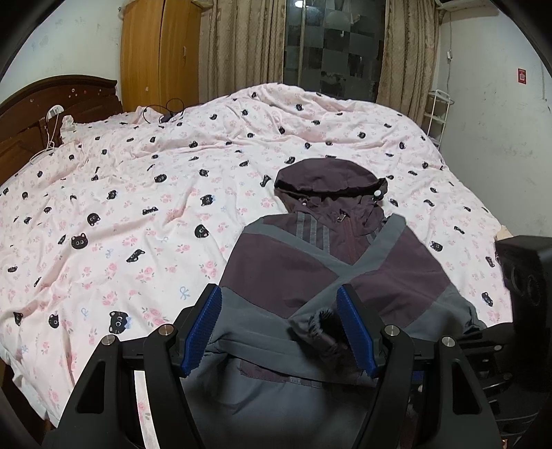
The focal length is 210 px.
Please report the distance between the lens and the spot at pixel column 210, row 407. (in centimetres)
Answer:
11.6
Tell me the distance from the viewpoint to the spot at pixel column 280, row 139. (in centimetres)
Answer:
69.7
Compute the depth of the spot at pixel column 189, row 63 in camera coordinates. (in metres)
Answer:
1.335
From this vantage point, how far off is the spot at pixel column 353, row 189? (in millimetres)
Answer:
384
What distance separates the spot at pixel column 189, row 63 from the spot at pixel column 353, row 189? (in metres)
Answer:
1.971
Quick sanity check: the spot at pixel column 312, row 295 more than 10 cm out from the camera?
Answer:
yep
